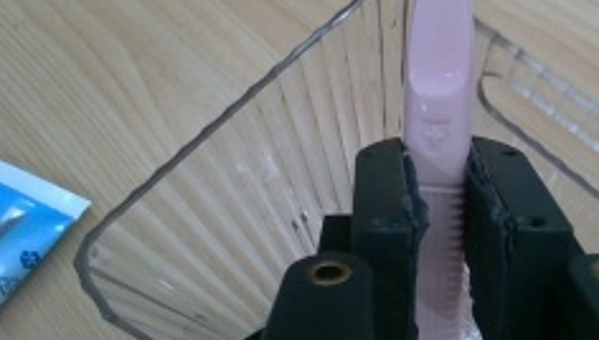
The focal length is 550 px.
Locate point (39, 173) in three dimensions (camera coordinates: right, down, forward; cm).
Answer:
(-10.6, 0.1, 24.8)

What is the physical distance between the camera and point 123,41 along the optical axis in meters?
0.275

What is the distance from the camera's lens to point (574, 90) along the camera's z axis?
22.7 centimetres

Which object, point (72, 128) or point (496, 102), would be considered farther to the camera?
point (72, 128)

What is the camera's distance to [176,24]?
0.275 metres

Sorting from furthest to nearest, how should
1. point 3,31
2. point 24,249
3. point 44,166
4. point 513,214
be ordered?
point 3,31 → point 44,166 → point 24,249 → point 513,214

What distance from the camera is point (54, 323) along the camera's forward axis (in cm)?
21.8

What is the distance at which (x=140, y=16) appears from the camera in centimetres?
28.1

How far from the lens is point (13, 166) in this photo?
0.252 m

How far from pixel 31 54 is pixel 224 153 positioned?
0.369 feet

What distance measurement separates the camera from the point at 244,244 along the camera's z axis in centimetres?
22.0

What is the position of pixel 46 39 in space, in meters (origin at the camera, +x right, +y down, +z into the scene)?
(-0.118, -0.063, 0.282)

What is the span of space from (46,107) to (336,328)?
0.237 m

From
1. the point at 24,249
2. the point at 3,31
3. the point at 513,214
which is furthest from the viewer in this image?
the point at 3,31

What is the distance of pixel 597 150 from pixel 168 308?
180mm

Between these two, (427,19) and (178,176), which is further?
(178,176)

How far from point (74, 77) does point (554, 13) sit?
226mm

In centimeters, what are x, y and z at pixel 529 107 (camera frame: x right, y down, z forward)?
(10.0, -2.7, 22.7)

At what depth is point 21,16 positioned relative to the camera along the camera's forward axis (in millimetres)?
291

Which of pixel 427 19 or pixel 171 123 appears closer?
pixel 427 19

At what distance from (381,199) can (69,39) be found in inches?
9.53

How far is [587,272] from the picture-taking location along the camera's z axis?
0.216 feet

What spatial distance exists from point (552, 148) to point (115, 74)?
197 mm
